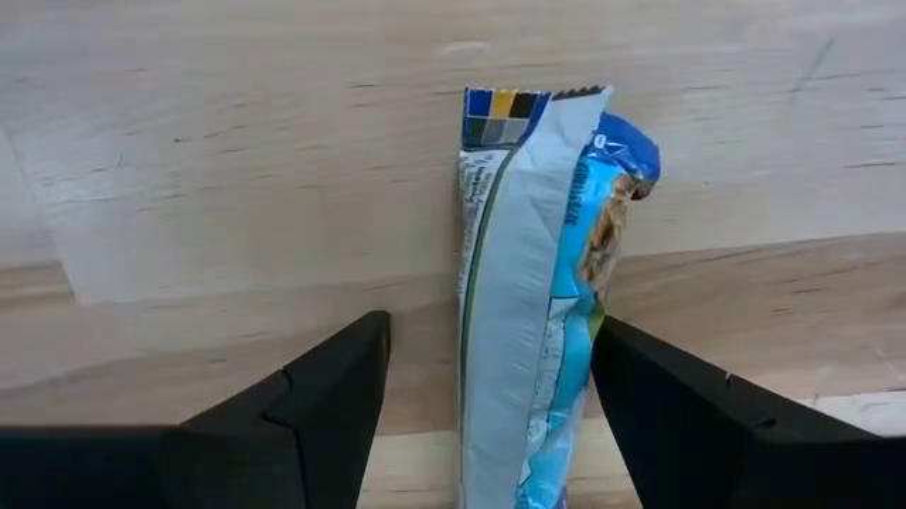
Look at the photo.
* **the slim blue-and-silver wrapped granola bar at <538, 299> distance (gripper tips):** 3.9 cm
